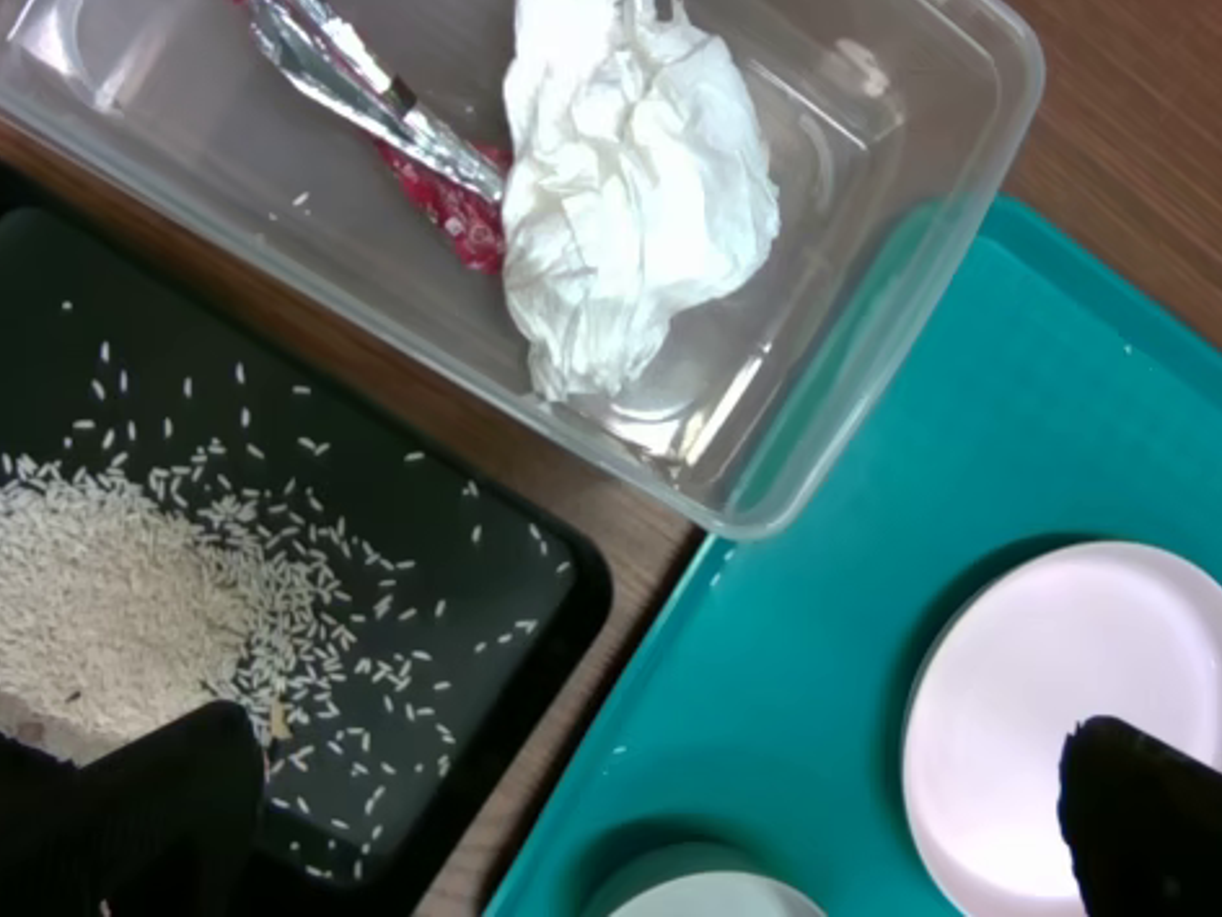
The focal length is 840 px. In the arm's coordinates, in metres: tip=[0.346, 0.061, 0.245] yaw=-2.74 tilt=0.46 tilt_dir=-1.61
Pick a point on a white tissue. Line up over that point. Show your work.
White tissue: at (643, 192)
Where the gripper would land: (536, 507)
Gap right in the picture ≈ 0.034 m
Gap up in the picture ≈ 0.116 m
Picture right, in the arm's axes = (cos(yaw), sin(yaw)) = (cos(-2.74), sin(-2.74)) = (-0.920, -0.391)
Picture up, in the arm's axes = (-sin(yaw), cos(yaw)) = (0.391, -0.920)
Move = gap right × picture right + gap up × picture up = 0.034 × (-0.920, -0.391) + 0.116 × (0.391, -0.920) = (0.014, -0.120) m
Target = tip + move = (0.346, 0.061) + (0.014, -0.120) = (0.360, -0.059) m
Distance to move = √(0.014² + (-0.120)²) = 0.121 m
Lined up before moving (within 0.02 m)? 0.121 ≥ 0.02, so no
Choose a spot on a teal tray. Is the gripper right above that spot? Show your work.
Teal tray: at (1062, 428)
Where the gripper would land: (536, 507)
Gap right in the picture ≈ 0.238 m
Gap up in the picture ≈ 0.035 m
Picture right, in the arm's axes = (cos(yaw), sin(yaw)) = (cos(-2.74), sin(-2.74)) = (-0.920, -0.391)
Picture up, in the arm's axes = (-sin(yaw), cos(yaw)) = (0.391, -0.920)
Move = gap right × picture right + gap up × picture up = 0.238 × (-0.920, -0.391) + 0.035 × (0.391, -0.920) = (-0.205, -0.125) m
Target = tip + move = (0.346, 0.061) + (-0.205, -0.125) = (0.141, -0.064) m
Distance to move = √((-0.205)² + (-0.125)²) = 0.240 m
Lined up (within 0.02 m)? 0.240 ≥ 0.02, so no
